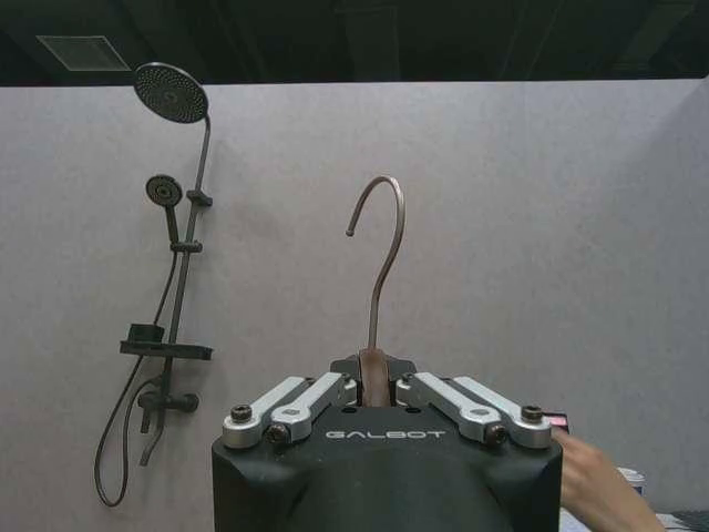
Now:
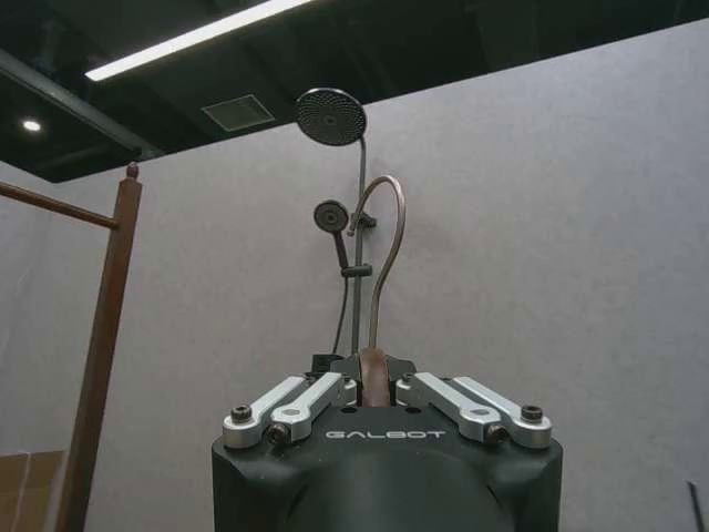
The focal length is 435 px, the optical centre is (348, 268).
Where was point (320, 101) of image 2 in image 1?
[161, 76]
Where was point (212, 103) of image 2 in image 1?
[52, 34]
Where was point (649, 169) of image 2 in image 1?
[441, 192]
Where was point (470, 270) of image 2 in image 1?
[291, 258]
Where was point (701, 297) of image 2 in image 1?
[459, 298]
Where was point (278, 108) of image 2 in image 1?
[134, 58]
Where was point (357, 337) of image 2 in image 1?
[179, 309]
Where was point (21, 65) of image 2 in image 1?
out of view
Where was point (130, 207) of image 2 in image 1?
out of view
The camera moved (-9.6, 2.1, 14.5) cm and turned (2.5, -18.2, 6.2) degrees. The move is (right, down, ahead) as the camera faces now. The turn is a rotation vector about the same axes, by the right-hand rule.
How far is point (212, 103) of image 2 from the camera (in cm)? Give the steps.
Match in image 1: (52, 34)
Lens distortion: small
Without the rotation = (52, 34) rotated by (-2.5, 18.2, -6.2) degrees = (209, 110)
Shift in y = 110 - 103 = 7 px, too small to triangulate
Depth: about 428.3 cm
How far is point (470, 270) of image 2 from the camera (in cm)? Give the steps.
Match in image 1: (291, 258)
Lens distortion: small
Without the rotation = (291, 258) rotated by (-2.5, 18.2, -6.2) degrees = (431, 276)
Shift in x = 431 - 470 = -39 px
Pixels from centre = 431 - 348 = 83 px
Depth = (focal length * move right - pixels from centre * move ahead) / shift = (435 * (-9.6) - 83 * 14.5) / (-39) = (-4176 - 1203.5) / (-39) = -5379.5 / (-39) = 137.9 cm
